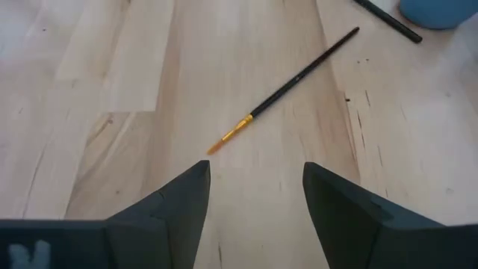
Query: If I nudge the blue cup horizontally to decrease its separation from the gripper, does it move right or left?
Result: left
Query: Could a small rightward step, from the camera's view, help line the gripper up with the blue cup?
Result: yes
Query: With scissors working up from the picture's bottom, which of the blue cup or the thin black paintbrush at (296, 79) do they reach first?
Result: the thin black paintbrush
